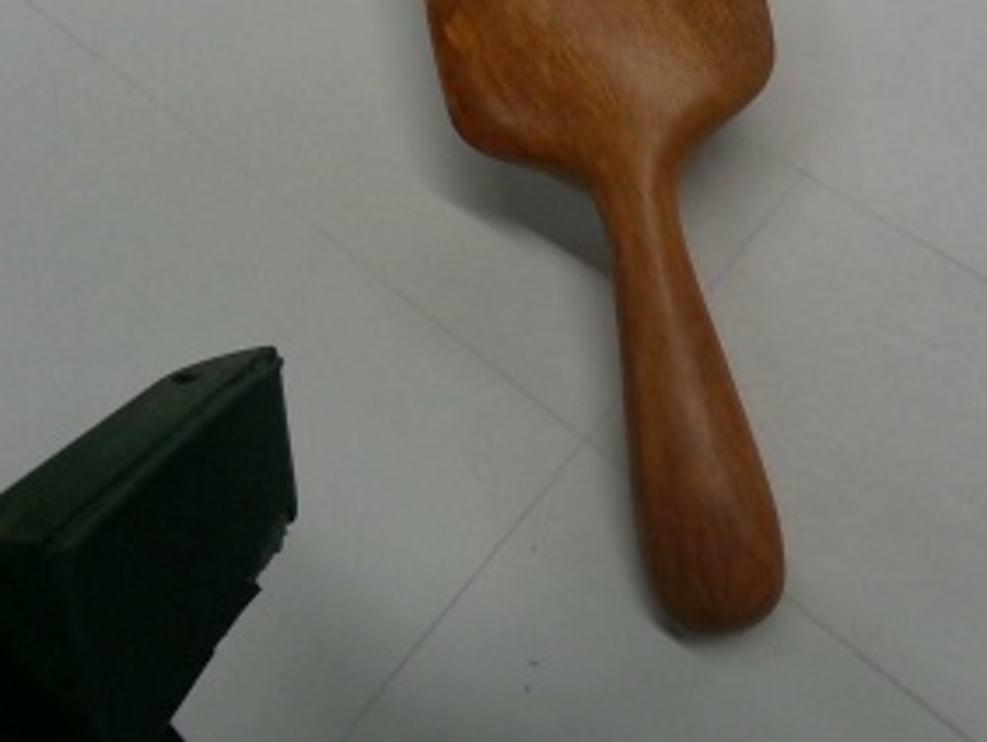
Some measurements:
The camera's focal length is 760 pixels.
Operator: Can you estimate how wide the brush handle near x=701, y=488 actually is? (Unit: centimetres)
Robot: 2.4 centimetres
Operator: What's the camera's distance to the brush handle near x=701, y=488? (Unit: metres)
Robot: 0.156 metres
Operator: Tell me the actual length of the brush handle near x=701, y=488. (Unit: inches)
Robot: 3.8 inches
